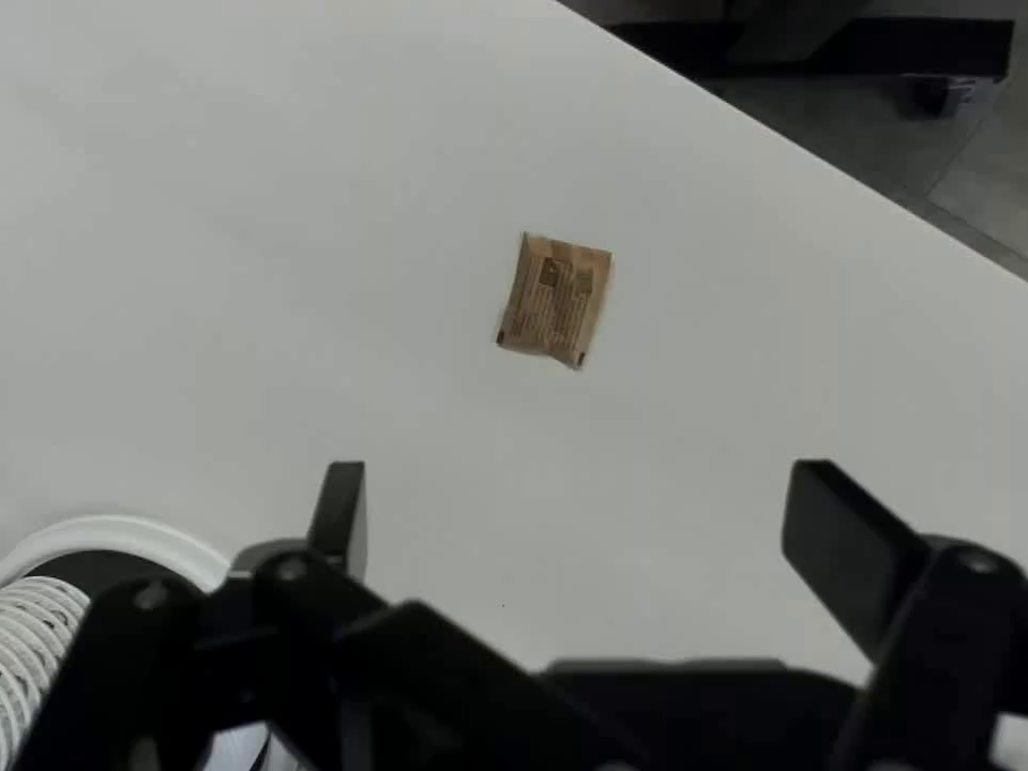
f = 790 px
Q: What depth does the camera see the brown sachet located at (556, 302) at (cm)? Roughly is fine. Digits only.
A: 42
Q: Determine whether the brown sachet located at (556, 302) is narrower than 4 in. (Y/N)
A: Y.
